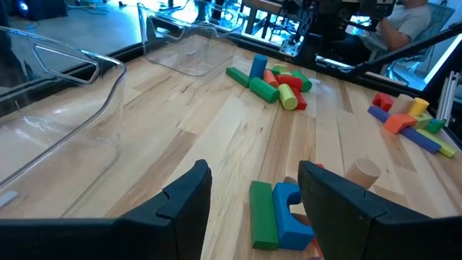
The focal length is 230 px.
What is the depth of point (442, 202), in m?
0.342
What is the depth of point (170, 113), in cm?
37.6
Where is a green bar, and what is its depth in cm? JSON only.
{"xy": [265, 241], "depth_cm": 22.1}
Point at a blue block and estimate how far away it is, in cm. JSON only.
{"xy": [296, 235], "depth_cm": 21.9}
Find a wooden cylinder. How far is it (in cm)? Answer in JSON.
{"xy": [363, 173], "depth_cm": 26.3}
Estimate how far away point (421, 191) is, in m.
0.354
